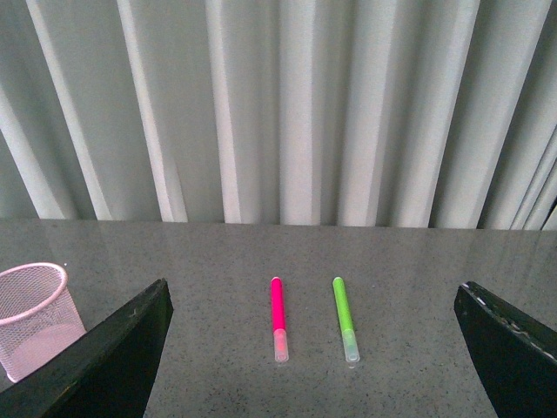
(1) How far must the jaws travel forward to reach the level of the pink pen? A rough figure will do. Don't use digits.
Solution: Twenty-six centimetres
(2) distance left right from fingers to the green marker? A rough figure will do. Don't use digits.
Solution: Seven centimetres to the right
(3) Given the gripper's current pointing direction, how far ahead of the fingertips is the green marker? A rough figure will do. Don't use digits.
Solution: Twenty-three centimetres
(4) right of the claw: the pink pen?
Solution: No
